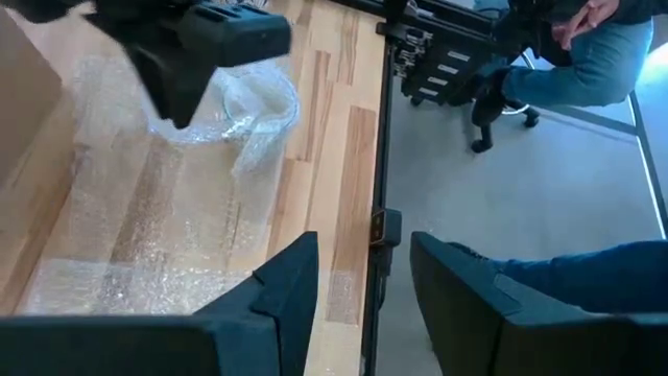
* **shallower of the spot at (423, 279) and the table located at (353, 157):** the spot at (423, 279)
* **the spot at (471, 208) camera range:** 1465 mm
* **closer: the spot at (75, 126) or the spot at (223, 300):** the spot at (223, 300)
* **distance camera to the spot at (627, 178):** 1750 mm
